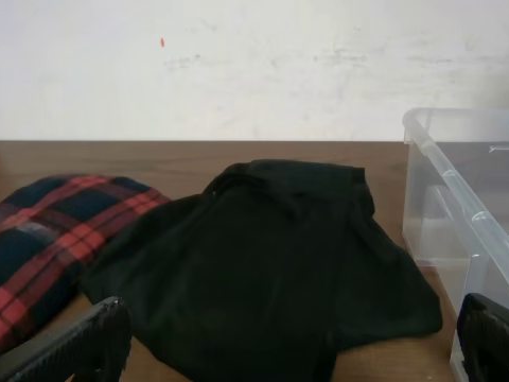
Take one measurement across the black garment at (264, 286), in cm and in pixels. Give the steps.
Actual size ≈ 21.8 cm
Edges: (151, 350), (376, 224)
Size in pixels = sqrt((376 - 151)^2 + (350 - 224)^2) = 258 px
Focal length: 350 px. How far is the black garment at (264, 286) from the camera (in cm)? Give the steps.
Distance from the camera = focal length * actual size / size in pixels = 350 * 21.8 / 258 = 29.6 cm
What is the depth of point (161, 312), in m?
0.246
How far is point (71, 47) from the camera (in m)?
0.537
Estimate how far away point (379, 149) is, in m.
0.586
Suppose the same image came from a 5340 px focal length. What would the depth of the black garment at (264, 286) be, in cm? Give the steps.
Distance from the camera = focal length * actual size / size in pixels = 5340 * 21.8 / 258 = 451.2 cm
